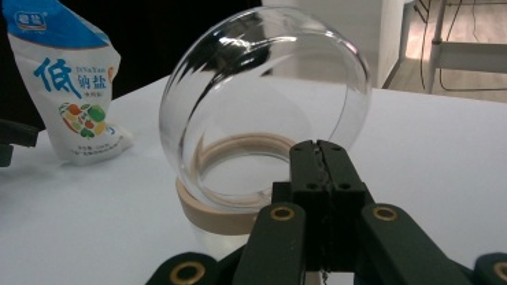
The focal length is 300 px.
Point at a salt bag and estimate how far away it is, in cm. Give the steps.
Pixel: (70, 80)
Endpoints: (26, 86), (115, 48)
Size in the image = sqrt((115 - 26)**2 + (86 - 48)**2) = 97 px
Real size ~ 10.0 cm
Distance = focal length * real size / size in the image = 300 * 10.0 / 97 = 30.9 cm
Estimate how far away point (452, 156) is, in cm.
32.0
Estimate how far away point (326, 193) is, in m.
0.080
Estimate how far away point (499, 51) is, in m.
1.423
